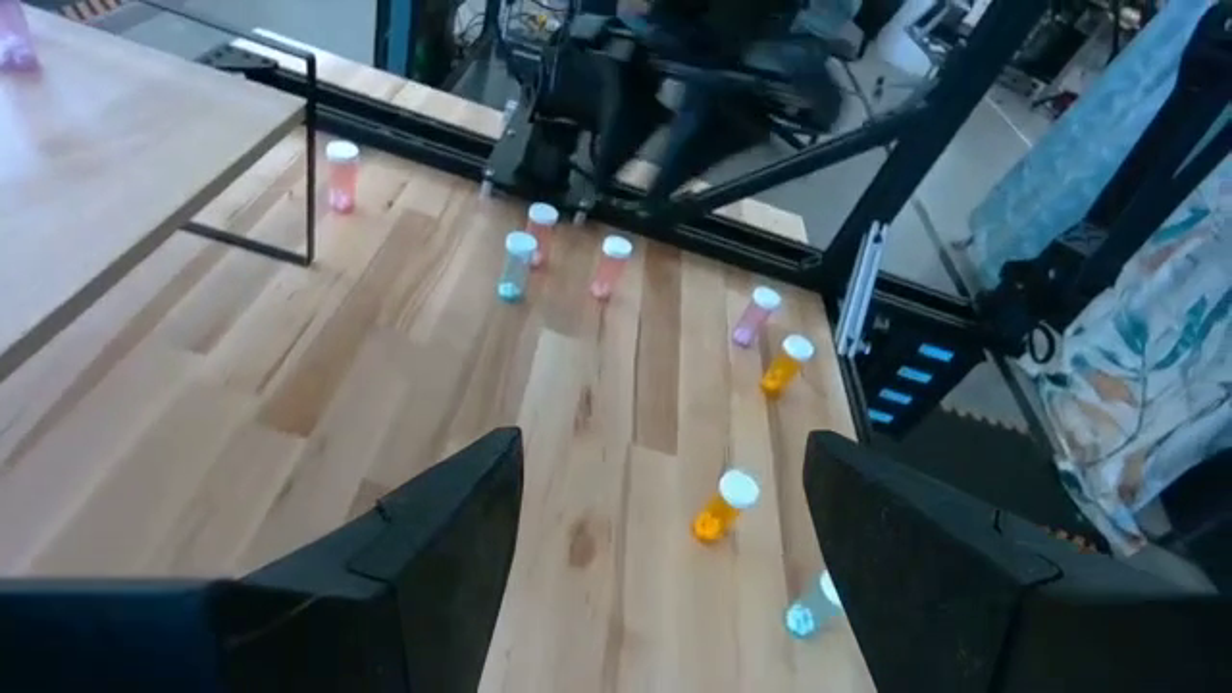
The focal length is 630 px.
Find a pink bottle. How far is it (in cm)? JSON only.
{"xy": [763, 305], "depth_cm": 60.8}
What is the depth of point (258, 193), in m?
0.58
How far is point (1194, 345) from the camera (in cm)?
208.4
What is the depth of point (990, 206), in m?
3.06
